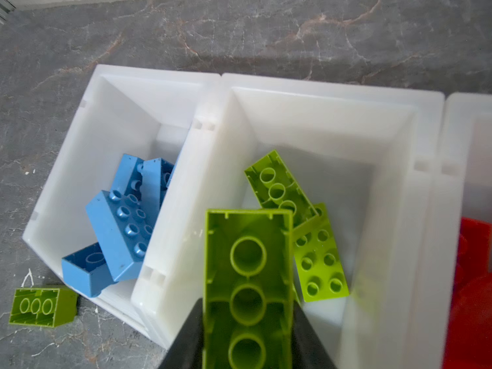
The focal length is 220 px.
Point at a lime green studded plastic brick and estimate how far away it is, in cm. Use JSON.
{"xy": [231, 312], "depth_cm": 7.9}
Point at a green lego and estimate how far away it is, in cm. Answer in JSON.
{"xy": [276, 189], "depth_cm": 16.1}
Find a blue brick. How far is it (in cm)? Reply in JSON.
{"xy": [84, 266], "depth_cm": 16.8}
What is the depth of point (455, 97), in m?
0.100
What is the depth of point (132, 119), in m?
0.214
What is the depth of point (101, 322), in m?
0.218
